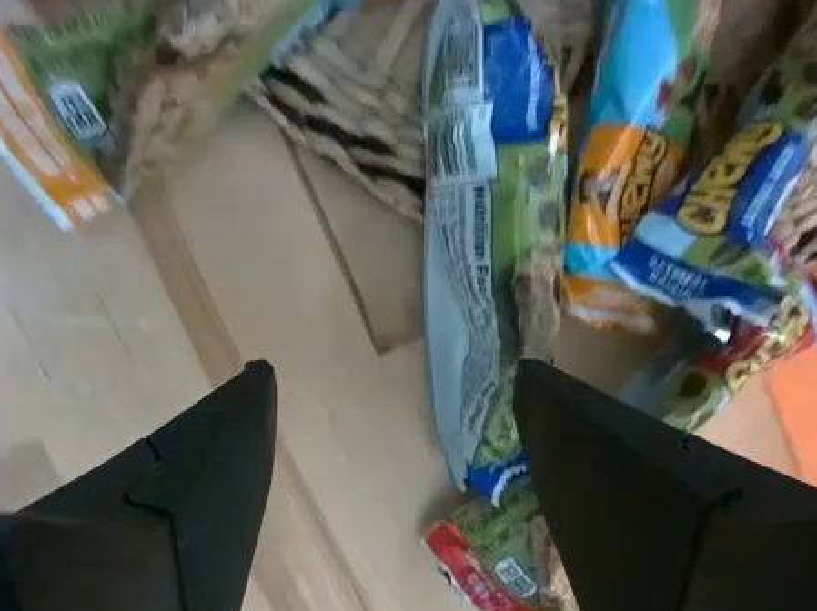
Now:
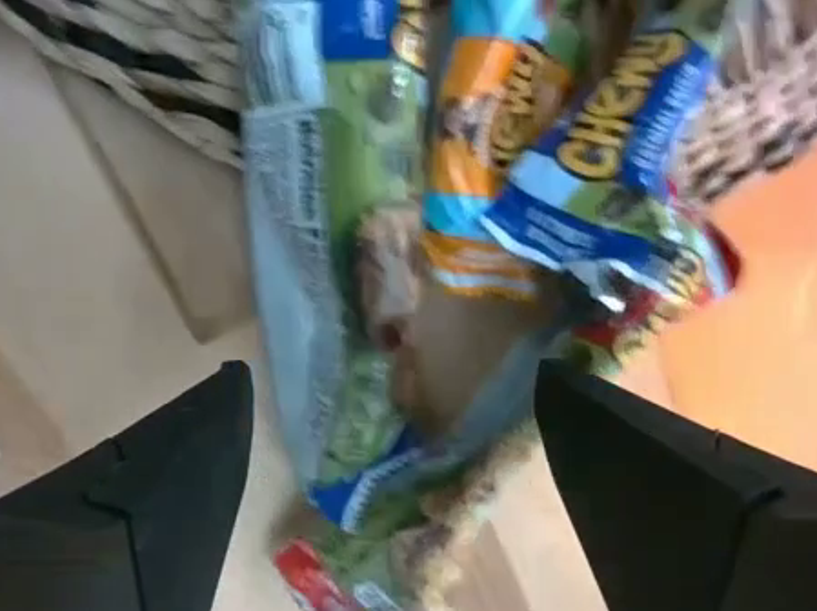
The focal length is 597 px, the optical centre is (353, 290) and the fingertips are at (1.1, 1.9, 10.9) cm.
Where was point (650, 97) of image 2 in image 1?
[753, 171]
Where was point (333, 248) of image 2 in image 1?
[495, 282]
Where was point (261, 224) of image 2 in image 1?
[434, 264]
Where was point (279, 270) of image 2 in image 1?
[444, 299]
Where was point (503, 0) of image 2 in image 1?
[632, 97]
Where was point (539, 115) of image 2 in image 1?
[659, 185]
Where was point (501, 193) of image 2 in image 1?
[626, 245]
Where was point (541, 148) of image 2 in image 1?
[661, 210]
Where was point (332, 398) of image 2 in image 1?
[487, 397]
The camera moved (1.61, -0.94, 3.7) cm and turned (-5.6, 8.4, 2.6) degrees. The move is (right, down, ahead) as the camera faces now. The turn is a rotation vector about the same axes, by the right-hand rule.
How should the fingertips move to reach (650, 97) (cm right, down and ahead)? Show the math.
Match in image 1: (753, 171)
Lens distortion: small, but there's too little parallax to triangulate reliably
Estimated depth ≈ 11.2 cm
Right of the camera = (x - centre x) · depth / focal length = (650 - 353) · 11.2 / 597 = 5.6 cm
Down from the camera = (y - centre y) · depth / focal length = (97 - 290) · 11.2 / 597 = -3.6 cm
Offset = (right, down, depth) - fingertips = (5.6, -3.6, 11.2) - (1.1, 1.9, 10.9) = (4.5, -5.5, 0.3) cm
Between the fingers? no
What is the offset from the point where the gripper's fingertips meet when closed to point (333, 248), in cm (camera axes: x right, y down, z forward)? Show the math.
Match in image 1: (495, 282)
Lens distortion: small
With the camera's turn undone = (495, 282) rotated by (5.6, -8.4, -2.6) degrees = (404, 220)
Shift in x = 404 - 333 = 71 px
Pixels from centre = 404 - 353 = 51 px
Depth = (focal length · move right - pixels from centre · move ahead) / shift = (597 · 1.61 - 51 · 3.7) / 71 = (961.17 - 188.7) / 71 = 772.47 / 71 = 10.9 cm
Right of the camera = (x - centre x) · depth / focal length = (333 - 353) · 10.9 / 597 = -0.4 cm
Down from the camera = (y - centre y) · depth / focal length = (248 - 290) · 10.9 / 597 = -0.8 cm
Offset = (right, down, depth) - fingertips = (-0.4, -0.8, 10.9) - (1.1, 1.9, 10.9) = (-1.5, -2.7, 0.0) cm
Between the fingers? no
